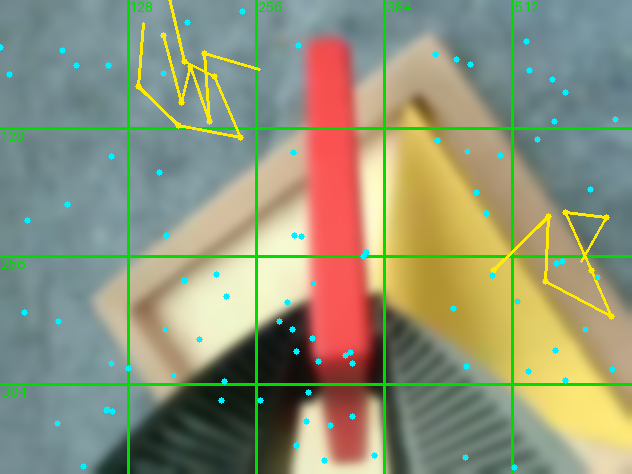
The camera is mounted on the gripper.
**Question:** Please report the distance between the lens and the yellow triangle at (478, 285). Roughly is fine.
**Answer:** 14 centimetres

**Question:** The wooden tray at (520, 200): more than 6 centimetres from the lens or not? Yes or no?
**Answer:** yes

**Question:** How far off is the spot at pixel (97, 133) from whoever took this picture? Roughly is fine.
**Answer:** 19 centimetres

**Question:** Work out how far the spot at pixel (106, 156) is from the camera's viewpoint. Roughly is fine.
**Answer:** 19 centimetres

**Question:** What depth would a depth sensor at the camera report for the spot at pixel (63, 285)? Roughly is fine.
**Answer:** 20 centimetres

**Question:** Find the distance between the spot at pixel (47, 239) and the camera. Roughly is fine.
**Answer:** 20 centimetres

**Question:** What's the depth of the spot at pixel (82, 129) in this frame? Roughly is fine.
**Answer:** 19 centimetres

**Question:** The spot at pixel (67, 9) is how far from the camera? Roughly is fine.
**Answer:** 18 centimetres

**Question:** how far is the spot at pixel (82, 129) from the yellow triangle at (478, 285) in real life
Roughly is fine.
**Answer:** 12 centimetres

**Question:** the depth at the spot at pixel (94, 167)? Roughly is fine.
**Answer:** 19 centimetres

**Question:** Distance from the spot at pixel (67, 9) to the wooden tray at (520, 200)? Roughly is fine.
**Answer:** 13 centimetres

